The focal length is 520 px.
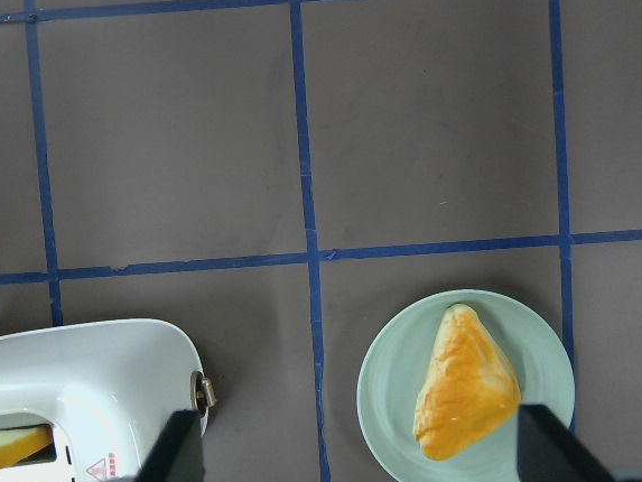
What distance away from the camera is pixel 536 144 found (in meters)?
0.478

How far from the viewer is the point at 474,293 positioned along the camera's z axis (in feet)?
1.562

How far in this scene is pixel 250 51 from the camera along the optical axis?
470mm

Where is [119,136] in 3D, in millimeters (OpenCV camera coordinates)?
(-187, -97, 477)

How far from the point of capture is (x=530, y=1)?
1.527 ft

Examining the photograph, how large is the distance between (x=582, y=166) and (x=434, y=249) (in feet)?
0.517

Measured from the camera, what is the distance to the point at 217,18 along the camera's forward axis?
1.531 feet

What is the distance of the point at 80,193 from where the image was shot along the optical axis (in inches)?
18.99

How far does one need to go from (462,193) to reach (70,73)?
379mm

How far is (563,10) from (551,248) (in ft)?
0.718

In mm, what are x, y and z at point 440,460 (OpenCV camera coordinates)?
(109, 198, 474)

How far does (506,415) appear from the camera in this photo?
1.527ft

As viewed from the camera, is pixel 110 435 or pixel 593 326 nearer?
pixel 110 435

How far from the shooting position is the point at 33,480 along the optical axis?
343 millimetres

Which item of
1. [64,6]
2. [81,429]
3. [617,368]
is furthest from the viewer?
[617,368]

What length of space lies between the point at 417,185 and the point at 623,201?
0.195 meters

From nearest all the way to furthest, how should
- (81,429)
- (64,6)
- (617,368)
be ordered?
(81,429) < (64,6) < (617,368)

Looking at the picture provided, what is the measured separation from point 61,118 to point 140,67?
0.288 feet

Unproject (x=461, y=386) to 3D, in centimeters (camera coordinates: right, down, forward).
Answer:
(12.4, 12.8, 46.2)

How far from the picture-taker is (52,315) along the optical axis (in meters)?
0.494

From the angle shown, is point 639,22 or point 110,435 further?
point 639,22

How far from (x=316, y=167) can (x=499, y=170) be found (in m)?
0.170

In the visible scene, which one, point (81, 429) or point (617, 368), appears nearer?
point (81, 429)
